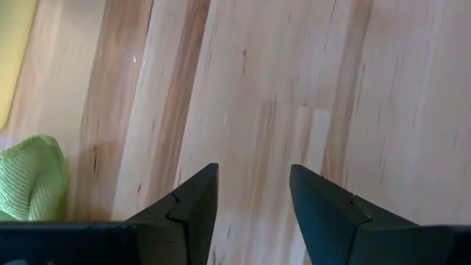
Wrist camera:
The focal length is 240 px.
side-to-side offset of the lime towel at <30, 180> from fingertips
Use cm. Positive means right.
-14.8

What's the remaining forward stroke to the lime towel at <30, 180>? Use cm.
4.0

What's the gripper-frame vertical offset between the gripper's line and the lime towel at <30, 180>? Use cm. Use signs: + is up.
-2.7

